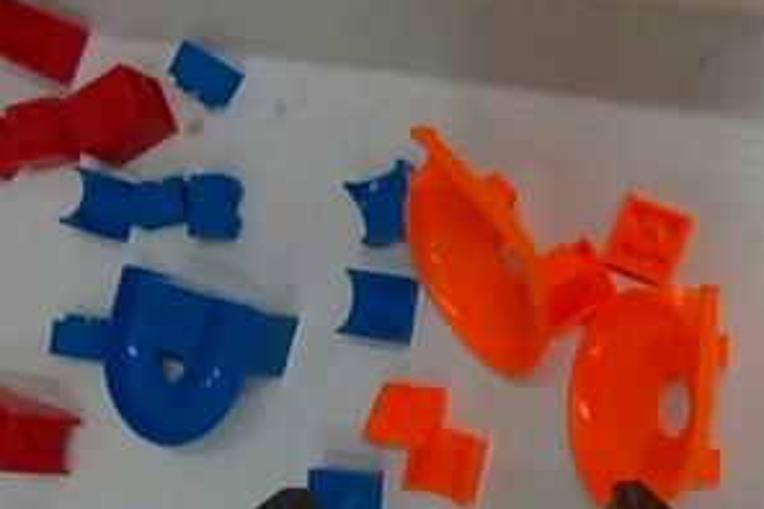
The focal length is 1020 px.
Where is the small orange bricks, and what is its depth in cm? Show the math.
Pixel: (419, 435)
Opposite edges: (383, 385), (474, 500)
Span in pixels = √((474 - 383)² + (500 - 385)²) = 147 px
Real span ≈ 3.5 cm
Depth = focal length · real span / span in pixels = 1020 · 3.5 / 147 = 24.3 cm
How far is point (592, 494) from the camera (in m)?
0.23
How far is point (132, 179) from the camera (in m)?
0.27
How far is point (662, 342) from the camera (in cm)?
22.0
